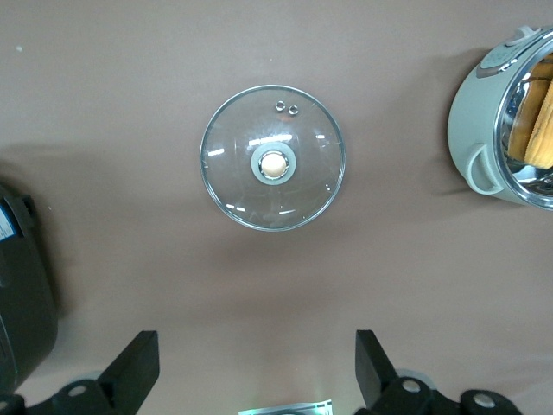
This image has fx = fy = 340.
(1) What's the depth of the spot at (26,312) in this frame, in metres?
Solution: It's about 0.50m away.
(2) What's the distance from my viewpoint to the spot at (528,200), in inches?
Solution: The depth is 18in.
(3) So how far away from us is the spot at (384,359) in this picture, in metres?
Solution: Maybe 0.12m.
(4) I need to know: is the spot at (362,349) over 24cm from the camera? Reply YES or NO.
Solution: NO.
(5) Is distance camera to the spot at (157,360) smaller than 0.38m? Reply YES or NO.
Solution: YES.
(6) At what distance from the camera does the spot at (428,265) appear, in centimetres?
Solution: Roughly 62cm.
